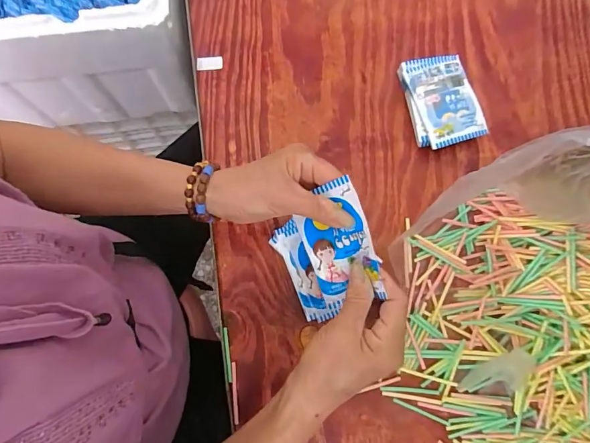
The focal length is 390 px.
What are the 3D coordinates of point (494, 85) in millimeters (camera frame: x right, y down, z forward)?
(245, -167, 477)

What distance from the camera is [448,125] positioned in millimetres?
438

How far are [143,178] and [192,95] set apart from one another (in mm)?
357

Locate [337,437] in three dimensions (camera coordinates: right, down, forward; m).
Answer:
(0.044, 0.225, 0.403)

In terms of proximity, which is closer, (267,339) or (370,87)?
(267,339)

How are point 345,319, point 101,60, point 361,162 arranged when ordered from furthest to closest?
point 101,60
point 361,162
point 345,319

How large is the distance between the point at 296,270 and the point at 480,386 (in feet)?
0.746

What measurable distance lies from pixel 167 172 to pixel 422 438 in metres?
0.365

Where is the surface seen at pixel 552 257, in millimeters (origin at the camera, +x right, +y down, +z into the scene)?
(271, 38, 409)

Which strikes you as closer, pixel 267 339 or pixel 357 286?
pixel 357 286

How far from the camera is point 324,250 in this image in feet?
1.111

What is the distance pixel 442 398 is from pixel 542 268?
0.566 feet

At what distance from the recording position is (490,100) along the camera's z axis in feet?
1.565

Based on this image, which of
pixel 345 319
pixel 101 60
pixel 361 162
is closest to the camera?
pixel 345 319

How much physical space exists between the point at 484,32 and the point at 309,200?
14.62 inches

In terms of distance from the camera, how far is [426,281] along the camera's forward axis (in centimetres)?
42.5

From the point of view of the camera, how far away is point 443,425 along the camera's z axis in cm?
40.2

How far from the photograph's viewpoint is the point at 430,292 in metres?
0.422

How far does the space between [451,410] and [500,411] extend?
5.0 centimetres

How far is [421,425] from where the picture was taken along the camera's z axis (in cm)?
40.2

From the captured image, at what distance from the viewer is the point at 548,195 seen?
367mm

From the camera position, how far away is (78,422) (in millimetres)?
216
